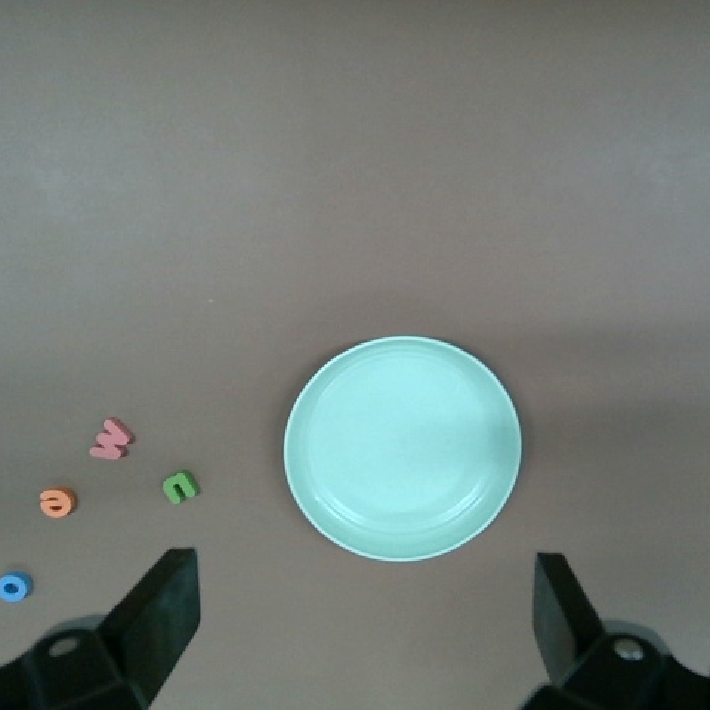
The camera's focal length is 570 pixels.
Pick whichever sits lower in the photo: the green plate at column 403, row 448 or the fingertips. The fingertips
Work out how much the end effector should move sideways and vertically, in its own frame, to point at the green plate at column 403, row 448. 0.9 centimeters right and 5.9 centimeters down
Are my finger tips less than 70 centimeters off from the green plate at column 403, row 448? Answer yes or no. Yes
